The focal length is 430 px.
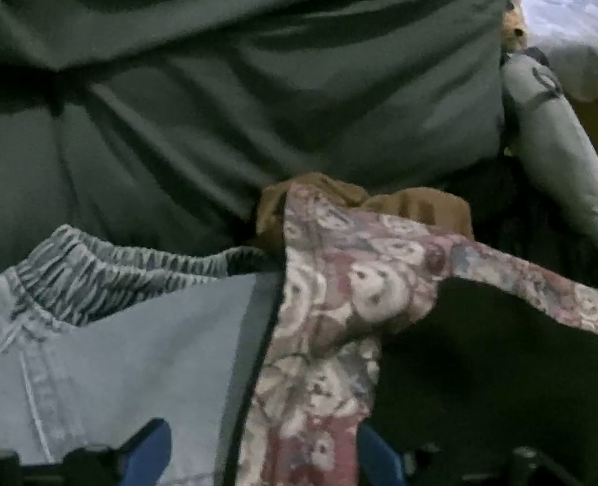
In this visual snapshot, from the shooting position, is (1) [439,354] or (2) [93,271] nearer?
(2) [93,271]

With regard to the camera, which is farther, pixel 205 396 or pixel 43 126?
pixel 43 126

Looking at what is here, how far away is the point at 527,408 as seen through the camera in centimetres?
23.6

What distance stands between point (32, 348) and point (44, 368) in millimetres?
15

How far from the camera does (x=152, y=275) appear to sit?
22.4cm

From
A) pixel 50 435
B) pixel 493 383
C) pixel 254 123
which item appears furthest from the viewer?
pixel 254 123

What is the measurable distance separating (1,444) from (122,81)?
202mm

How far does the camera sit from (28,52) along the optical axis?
0.579 ft

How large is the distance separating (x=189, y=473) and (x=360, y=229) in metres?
0.166

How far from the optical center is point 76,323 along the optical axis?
0.628 feet

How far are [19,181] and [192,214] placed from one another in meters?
0.123

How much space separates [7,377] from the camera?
0.132 meters

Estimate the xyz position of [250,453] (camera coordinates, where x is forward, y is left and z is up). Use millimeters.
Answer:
(165, 20, -88)

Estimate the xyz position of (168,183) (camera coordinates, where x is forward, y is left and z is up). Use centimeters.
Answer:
(27.1, 8.4, 4.1)

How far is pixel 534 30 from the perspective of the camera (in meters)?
0.494

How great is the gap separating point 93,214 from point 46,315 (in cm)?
7.8

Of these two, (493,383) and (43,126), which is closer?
(43,126)

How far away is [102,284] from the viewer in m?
0.195

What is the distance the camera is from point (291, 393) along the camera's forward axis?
179 mm

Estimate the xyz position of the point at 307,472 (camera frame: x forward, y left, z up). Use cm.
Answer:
(17.2, -0.5, -10.2)

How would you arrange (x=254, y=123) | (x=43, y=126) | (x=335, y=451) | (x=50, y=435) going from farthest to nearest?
(x=254, y=123) > (x=43, y=126) > (x=335, y=451) > (x=50, y=435)

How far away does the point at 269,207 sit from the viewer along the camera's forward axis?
0.287 metres

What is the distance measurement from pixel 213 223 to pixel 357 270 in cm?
13.5
